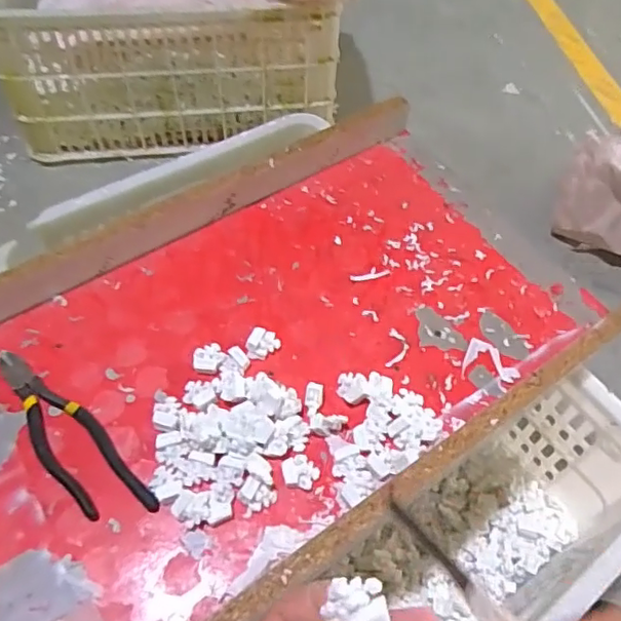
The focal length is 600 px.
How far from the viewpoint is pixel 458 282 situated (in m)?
0.625

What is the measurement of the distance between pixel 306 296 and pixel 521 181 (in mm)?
708

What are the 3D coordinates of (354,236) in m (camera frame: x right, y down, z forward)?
(0.049, -0.082, 0.651)

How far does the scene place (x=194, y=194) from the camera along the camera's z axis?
621 mm

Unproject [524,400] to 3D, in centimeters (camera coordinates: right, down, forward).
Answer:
(18.2, 7.6, 50.8)

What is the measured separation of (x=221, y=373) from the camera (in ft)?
1.807

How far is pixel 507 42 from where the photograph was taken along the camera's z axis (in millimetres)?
1349

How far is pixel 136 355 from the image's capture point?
56.6 centimetres

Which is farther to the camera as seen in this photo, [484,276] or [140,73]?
[140,73]

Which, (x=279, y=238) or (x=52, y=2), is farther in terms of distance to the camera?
(x=52, y=2)

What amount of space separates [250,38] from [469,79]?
1.858 feet

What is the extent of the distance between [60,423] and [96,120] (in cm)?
70.7

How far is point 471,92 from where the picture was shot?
1.276 metres

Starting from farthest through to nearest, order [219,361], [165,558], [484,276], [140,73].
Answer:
[140,73], [484,276], [219,361], [165,558]

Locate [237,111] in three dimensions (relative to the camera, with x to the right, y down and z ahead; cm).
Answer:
(-13.4, -36.6, 107.4)

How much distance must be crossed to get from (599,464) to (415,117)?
82.2cm

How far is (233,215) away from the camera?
662 millimetres

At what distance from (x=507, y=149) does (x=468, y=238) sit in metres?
0.634

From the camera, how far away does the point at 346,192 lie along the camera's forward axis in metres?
0.685

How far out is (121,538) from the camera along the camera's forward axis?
1.587ft

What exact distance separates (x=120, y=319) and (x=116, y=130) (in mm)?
623

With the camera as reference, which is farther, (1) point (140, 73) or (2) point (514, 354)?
(1) point (140, 73)

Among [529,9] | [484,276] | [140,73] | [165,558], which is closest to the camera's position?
[165,558]
